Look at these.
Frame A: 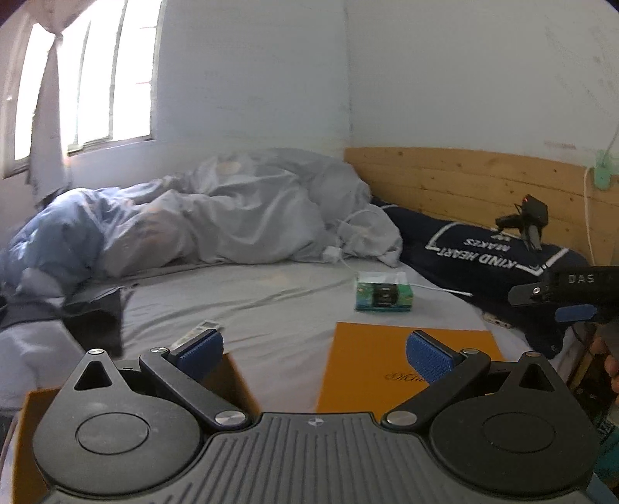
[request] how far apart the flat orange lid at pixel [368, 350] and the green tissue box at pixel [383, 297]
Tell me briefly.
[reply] approx 0.210 metres
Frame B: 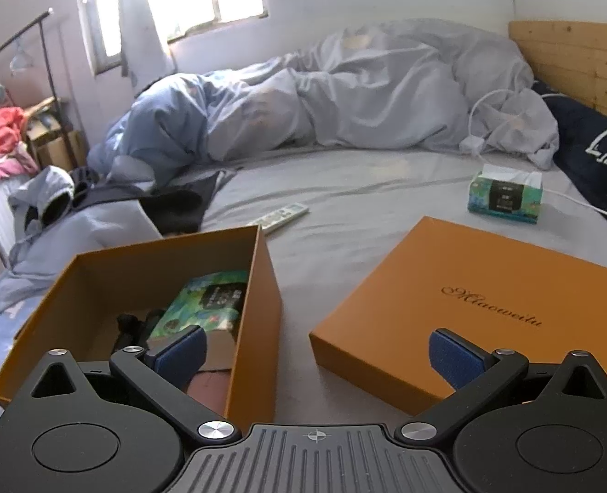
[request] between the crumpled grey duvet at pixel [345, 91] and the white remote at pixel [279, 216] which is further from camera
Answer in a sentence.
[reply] The crumpled grey duvet sits farther back.
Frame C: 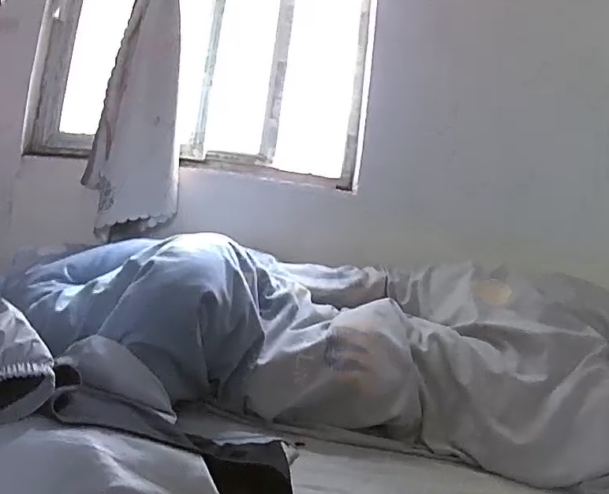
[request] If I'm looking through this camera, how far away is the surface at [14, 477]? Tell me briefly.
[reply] 0.477 metres.
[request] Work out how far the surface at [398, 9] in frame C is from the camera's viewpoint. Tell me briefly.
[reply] Around 1.528 metres.
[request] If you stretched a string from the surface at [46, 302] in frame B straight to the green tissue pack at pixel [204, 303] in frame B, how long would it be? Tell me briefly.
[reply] About 0.214 metres apart.
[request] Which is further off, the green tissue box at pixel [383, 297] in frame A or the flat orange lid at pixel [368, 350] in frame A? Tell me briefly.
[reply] The green tissue box, I'd say.
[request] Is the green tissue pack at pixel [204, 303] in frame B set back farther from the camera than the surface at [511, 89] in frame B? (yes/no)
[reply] no
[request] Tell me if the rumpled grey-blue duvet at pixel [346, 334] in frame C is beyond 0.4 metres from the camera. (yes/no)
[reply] yes
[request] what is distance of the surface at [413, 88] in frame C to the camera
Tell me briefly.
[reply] Estimated at 1.525 metres.
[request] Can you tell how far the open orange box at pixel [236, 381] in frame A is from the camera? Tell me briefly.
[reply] About 0.294 metres.
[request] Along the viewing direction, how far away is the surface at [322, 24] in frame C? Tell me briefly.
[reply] About 1.598 metres.
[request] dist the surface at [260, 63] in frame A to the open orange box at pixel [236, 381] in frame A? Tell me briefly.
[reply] Around 1.483 metres.
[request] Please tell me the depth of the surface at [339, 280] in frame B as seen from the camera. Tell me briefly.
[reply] About 0.450 metres.
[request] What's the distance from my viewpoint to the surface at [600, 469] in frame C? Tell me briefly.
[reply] Roughly 0.874 metres.
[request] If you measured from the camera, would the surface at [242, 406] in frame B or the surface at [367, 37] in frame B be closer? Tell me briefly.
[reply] the surface at [242, 406] in frame B
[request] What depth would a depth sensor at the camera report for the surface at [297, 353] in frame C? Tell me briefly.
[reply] 0.990 metres or so.
